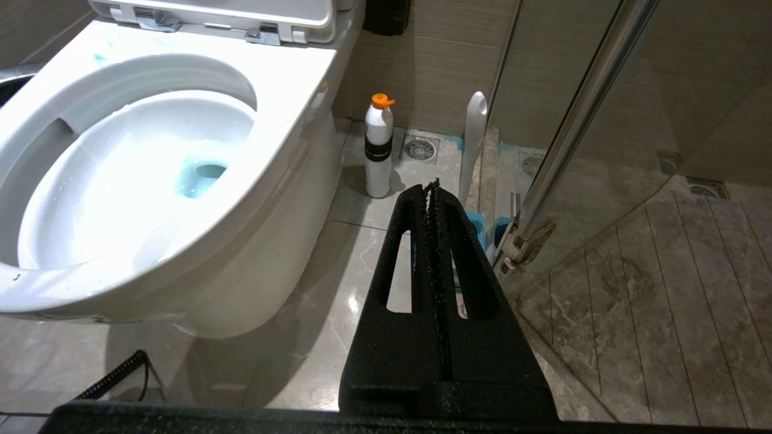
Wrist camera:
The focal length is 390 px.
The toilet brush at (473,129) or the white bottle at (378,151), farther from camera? My answer is the white bottle.
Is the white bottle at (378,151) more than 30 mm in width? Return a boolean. true
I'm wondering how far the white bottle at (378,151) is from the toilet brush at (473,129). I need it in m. Approximately 0.324 m.
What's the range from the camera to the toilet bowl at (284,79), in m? The camera is 0.556 m from the toilet bowl at (284,79).
